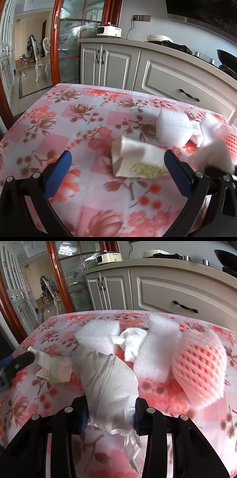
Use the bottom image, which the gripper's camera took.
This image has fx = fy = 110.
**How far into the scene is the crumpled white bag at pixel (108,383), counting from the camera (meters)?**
Roughly 0.085 m from the viewpoint.

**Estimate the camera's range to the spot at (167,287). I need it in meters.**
Approximately 0.411 m.

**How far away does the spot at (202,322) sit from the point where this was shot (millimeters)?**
It's 275 mm away.

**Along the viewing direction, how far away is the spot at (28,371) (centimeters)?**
Around 20.9 cm.

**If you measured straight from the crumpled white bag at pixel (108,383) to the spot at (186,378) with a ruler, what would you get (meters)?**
About 0.089 m.

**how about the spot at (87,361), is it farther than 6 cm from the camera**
Yes

